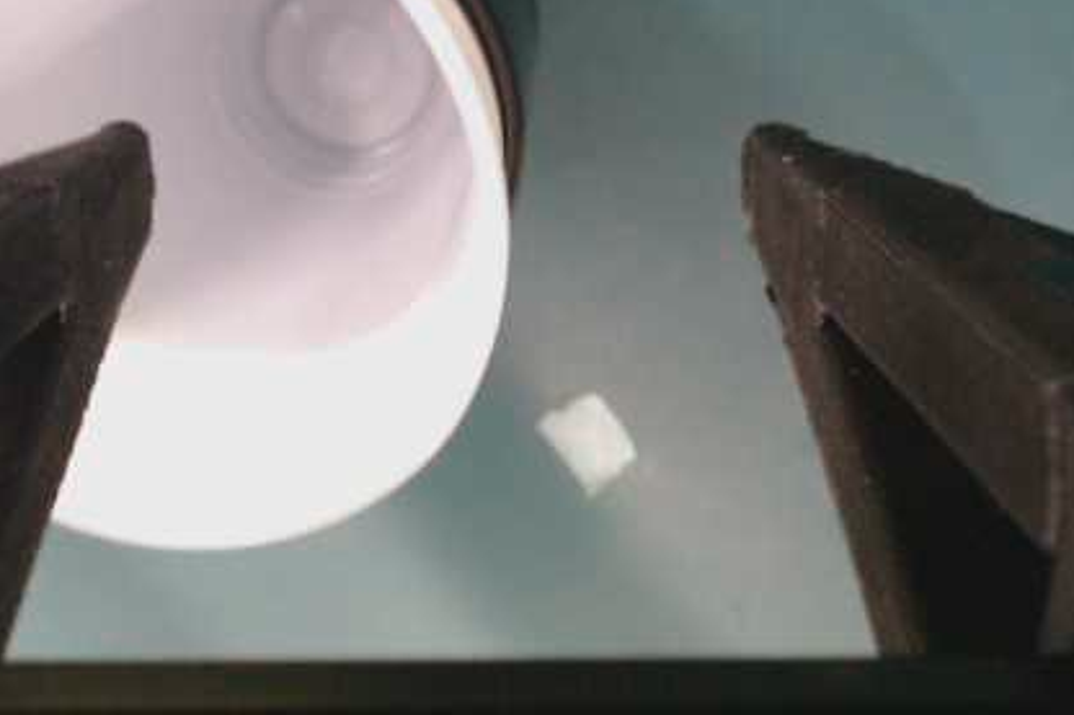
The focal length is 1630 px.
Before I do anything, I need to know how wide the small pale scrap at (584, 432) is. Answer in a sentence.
The small pale scrap at (584, 432) has a width of 12 mm.
